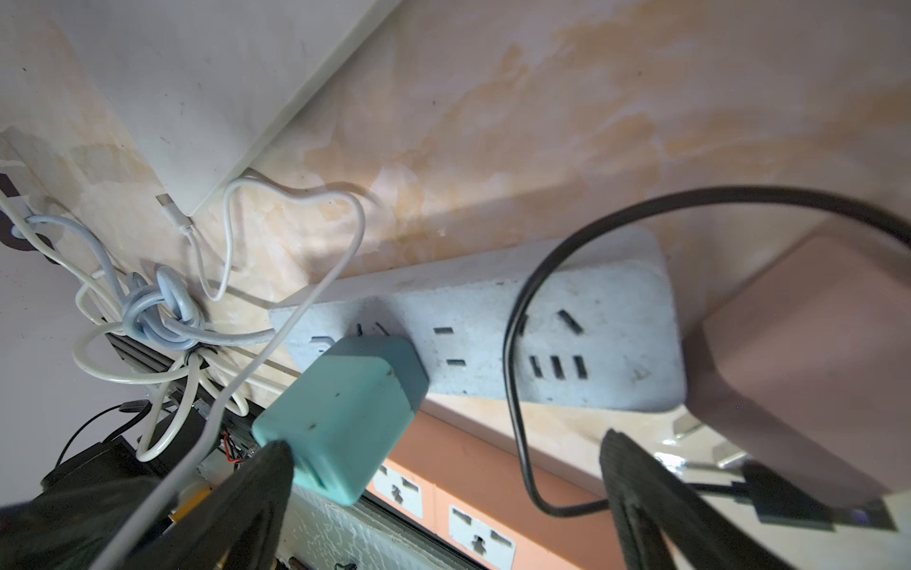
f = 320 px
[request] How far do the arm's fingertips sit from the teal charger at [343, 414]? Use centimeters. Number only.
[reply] 3.4
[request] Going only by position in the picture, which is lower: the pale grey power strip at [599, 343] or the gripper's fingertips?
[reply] the gripper's fingertips
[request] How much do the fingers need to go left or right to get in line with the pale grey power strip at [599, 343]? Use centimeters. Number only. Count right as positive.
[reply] +4.1
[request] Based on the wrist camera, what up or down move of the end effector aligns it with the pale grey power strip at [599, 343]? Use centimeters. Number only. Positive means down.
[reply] -3.4
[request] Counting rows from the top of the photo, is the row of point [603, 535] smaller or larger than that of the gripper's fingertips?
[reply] larger
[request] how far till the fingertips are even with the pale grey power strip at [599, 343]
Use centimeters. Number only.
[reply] 0.9
